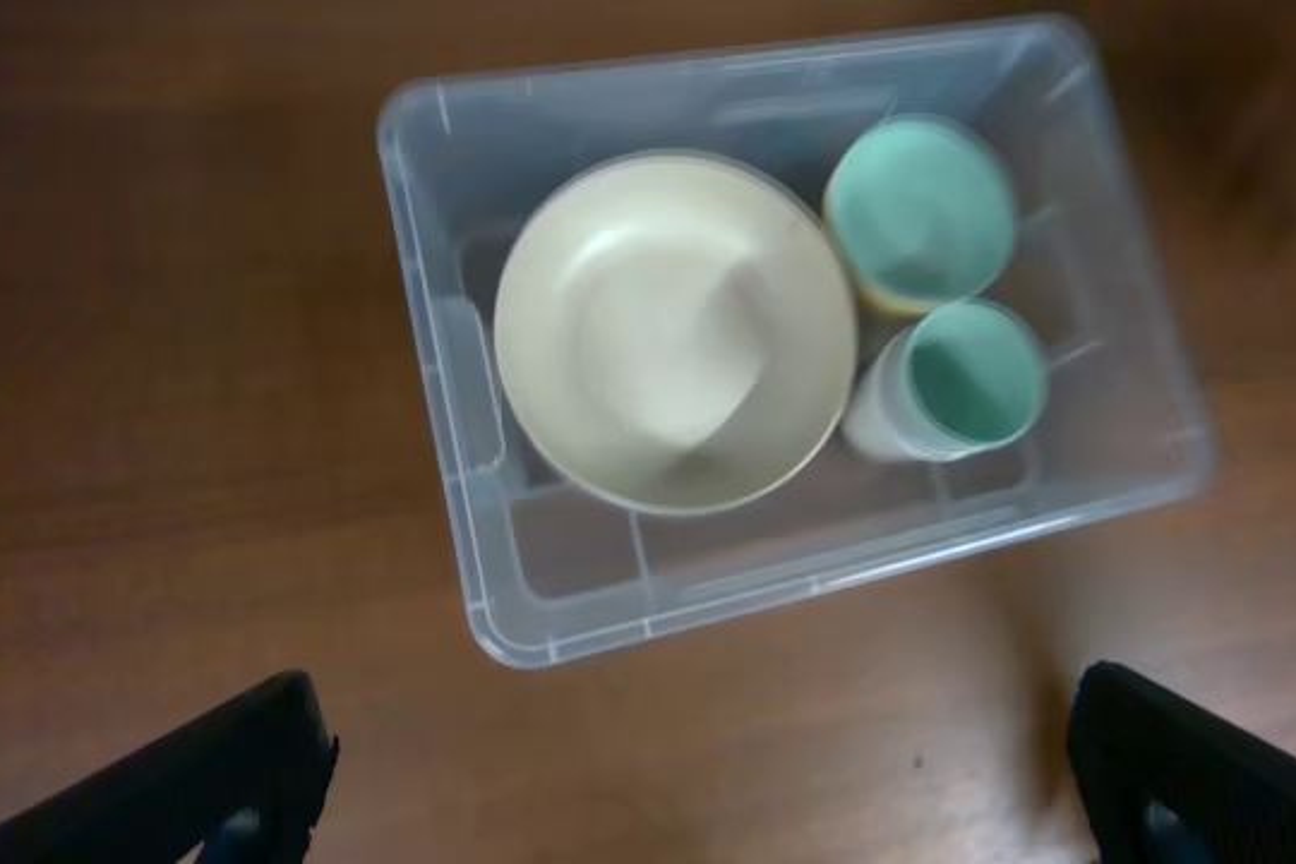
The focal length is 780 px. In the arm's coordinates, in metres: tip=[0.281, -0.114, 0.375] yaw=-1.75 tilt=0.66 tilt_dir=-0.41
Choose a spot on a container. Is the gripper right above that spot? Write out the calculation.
Container: at (591, 577)
Where the gripper would land: (592, 604)
Offset right in the image ≈ -0.001 m
Offset up in the image ≈ 0.016 m
Image right, in the arm's axes = (cos(yaw), sin(yaw)) = (cos(-1.75), sin(-1.75)) = (-0.178, -0.984)
Image up, in the arm's axes = (-sin(yaw), cos(yaw)) = (0.984, -0.178)
Move = offset right × image right + offset up × image up = -0.001 × (-0.178, -0.984) + 0.016 × (0.984, -0.178) = (0.016, -0.002) m
Target = tip + move = (0.281, -0.114) + (0.016, -0.002) = (0.297, -0.116) m
Distance to move = √(0.016² + (-0.002)²) = 0.016 m
Lined up (within 0.02 m)? 0.016 < 0.02, so yes
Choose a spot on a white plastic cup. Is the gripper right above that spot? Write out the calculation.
White plastic cup: at (949, 399)
Where the gripper would land: (592, 604)
Offset right in the image ≈ 0.202 m
Offset up in the image ≈ 0.122 m
Image right, in the arm's axes = (cos(yaw), sin(yaw)) = (cos(-1.75), sin(-1.75)) = (-0.178, -0.984)
Image up, in the arm's axes = (-sin(yaw), cos(yaw)) = (0.984, -0.178)
Move = offset right × image right + offset up × image up = 0.202 × (-0.178, -0.984) + 0.122 × (0.984, -0.178) = (0.084, -0.220) m
Target = tip + move = (0.281, -0.114) + (0.084, -0.220) = (0.365, -0.334) m
Distance to move = √(0.084² + (-0.220)²) = 0.235 m
Lined up (within 0.02 m)? 0.235 ≥ 0.02, so no
